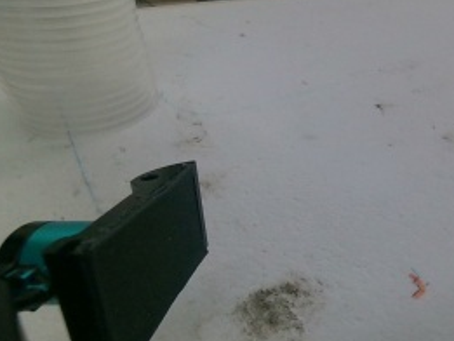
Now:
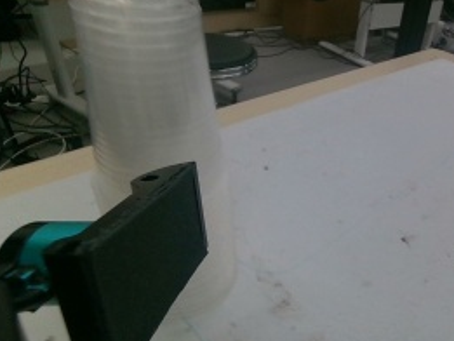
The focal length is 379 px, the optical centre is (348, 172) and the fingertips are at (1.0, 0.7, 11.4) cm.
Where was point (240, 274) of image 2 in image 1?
[159, 110]
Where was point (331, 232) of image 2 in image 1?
[289, 90]
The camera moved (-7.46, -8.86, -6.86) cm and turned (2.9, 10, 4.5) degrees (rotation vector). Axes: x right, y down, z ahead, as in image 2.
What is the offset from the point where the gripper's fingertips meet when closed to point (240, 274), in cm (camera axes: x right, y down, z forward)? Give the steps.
Same point in image 1: (159, 110)
Lens distortion: small
Corrected for the turn = (159, 110) rotated by (-2.9, -10, -4.5) degrees = (65, 143)
Parallax in x = 65 - 240 = -175 px
Pixels from centre = 65 - 348 = -283 px
Depth = (focal length · move right - pixels from centre · move ahead) / parallax = (379 · (-7.46) - (-283) · (-6.86)) / (-175) = (-2827.34 - 1941.38) / (-175) = -4768.72 / (-175) = 27.2 cm
Right of the camera = (x - centre x) · depth / focal length = (240 - 348) · 27.2 / 379 = -7.8 cm
Down from the camera = (y - centre y) · depth / focal length = (274 - 172) · 27.2 / 379 = 7.3 cm
From the fingertips = (right, down, depth) - fingertips = (-7.8, 7.3, 27.2) - (1.0, 0.7, 11.4) = (-8.8, 6.6, 15.8) cm
If I closed now, would that point be between the fingertips? no
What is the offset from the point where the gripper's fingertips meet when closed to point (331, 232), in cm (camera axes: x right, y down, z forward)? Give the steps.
Same point in image 1: (289, 90)
Lens distortion: small
Corrected for the turn = (289, 90) rotated by (-2.9, -10, -4.5) degrees = (214, 114)
Parallax in y = 114 - 232 = -118 px
Pixels from centre = 114 - 172 = -58 px
Depth = (focal length · move down - pixels from centre · move ahead) / parallax = (379 · (-8.86) - (-58) · (-6.86)) / (-118) = (-3357.94 - 397.88) / (-118) = -3755.82 / (-118) = 31.8 cm
Right of the camera = (x - centre x) · depth / focal length = (331 - 348) · 31.8 / 379 = -1.4 cm
Down from the camera = (y - centre y) · depth / focal length = (232 - 172) · 31.8 / 379 = 5.0 cm
From the fingertips = (right, down, depth) - fingertips = (-1.4, 5.0, 31.8) - (1.0, 0.7, 11.4) = (-2.4, 4.3, 20.4) cm
If I closed now, would that point be between the fingertips? no
